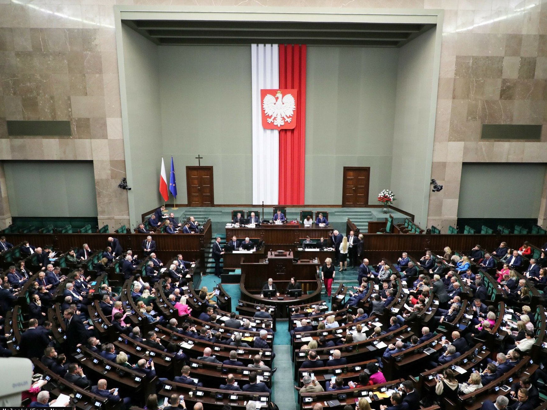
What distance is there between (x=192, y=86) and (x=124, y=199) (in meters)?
6.57

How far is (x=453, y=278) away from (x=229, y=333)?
239 inches

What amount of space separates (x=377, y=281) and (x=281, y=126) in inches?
384

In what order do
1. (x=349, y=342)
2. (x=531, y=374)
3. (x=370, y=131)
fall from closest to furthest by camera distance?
(x=531, y=374) → (x=349, y=342) → (x=370, y=131)

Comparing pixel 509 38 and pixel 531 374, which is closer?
pixel 531 374

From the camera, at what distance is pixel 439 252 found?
13524mm

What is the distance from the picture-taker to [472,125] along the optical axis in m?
15.1

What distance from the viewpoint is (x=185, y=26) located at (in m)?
15.6

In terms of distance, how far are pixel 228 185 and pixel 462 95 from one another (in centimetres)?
1107

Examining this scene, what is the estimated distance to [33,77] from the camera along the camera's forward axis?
14540 mm

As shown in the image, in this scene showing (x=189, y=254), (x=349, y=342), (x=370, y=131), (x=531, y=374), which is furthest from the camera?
(x=370, y=131)

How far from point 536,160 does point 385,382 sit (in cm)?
1381

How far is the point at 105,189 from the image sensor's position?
50.7 feet

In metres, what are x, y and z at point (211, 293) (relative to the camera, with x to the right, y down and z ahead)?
(-1.71, 2.44, 10.22)

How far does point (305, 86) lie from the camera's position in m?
18.0

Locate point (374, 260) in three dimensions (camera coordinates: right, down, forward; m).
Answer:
(3.65, 2.01, 13.58)

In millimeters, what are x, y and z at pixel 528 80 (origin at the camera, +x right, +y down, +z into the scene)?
(10014, -4873, 14792)

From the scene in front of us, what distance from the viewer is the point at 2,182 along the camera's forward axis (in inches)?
616

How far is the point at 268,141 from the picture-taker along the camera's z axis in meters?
18.5

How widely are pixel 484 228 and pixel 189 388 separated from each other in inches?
509

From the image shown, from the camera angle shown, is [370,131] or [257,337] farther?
[370,131]

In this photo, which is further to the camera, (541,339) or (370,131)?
(370,131)

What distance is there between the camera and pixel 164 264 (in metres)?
13.6
